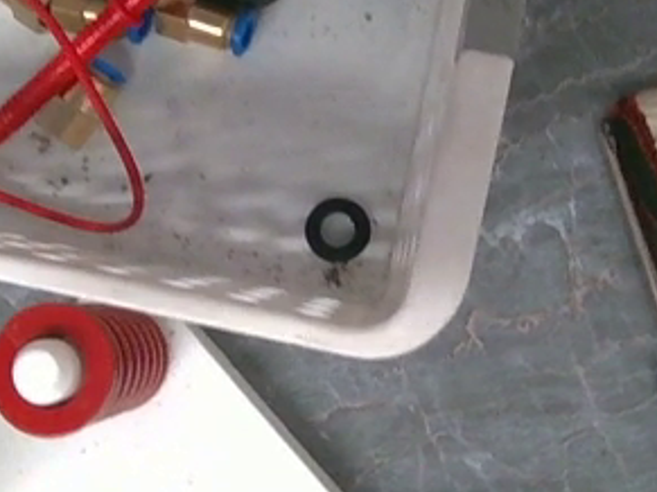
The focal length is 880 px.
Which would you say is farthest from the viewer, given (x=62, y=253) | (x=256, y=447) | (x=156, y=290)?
(x=256, y=447)

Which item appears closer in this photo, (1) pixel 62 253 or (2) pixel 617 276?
(1) pixel 62 253

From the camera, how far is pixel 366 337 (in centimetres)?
17.3

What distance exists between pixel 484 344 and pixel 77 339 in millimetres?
117

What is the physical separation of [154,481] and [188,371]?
0.031 metres

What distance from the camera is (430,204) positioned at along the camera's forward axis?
0.571ft

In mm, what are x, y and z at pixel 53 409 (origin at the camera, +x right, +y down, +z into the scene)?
(-60, 35, 192)

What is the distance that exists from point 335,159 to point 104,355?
95 millimetres

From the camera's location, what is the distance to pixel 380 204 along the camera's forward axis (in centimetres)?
25.4

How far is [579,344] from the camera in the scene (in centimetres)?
25.2

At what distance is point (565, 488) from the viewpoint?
0.251 m

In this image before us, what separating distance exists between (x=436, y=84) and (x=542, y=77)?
0.059 metres

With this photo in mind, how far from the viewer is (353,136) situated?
25.6 cm

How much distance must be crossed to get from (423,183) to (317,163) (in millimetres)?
72

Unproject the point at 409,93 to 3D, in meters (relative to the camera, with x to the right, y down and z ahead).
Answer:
(0.024, -0.045, 0.256)

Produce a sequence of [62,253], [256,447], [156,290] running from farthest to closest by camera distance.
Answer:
[256,447]
[62,253]
[156,290]

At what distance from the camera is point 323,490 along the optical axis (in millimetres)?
240

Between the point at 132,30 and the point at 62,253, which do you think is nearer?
the point at 62,253

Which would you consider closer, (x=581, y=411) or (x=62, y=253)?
(x=62, y=253)

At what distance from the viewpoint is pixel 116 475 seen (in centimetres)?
24.3

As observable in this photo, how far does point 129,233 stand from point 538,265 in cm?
11.8

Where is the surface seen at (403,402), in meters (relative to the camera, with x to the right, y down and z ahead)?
(0.021, 0.044, 0.254)

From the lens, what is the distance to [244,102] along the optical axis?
0.845 feet
